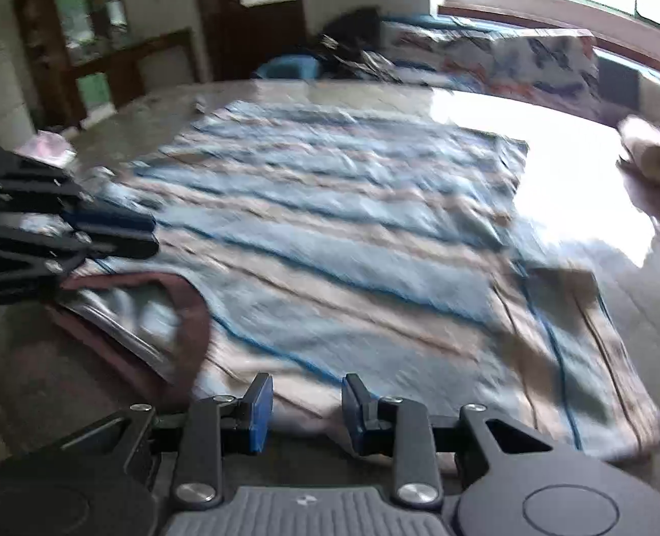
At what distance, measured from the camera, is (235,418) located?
93 millimetres

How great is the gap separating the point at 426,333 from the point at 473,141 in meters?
0.281

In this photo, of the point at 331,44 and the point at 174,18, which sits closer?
the point at 331,44

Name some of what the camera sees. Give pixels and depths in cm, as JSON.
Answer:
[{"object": "garment", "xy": [332, 244], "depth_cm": 25.7}]

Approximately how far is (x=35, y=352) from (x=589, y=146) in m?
0.631

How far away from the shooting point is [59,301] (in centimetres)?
23.5

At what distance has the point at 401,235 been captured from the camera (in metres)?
0.259

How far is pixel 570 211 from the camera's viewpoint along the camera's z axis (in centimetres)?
28.3

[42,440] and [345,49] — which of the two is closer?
[42,440]

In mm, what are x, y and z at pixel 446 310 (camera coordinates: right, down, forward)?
(64, 23, 201)

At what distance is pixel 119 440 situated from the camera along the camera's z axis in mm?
72

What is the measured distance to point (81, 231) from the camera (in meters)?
0.177

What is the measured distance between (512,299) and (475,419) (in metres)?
0.139

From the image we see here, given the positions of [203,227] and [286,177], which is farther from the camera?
[286,177]

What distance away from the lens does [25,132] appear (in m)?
3.065

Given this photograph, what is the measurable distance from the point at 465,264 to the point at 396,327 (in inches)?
2.66

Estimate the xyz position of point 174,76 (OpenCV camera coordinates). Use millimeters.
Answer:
(-1237, -1597, 2613)

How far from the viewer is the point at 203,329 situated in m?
0.205
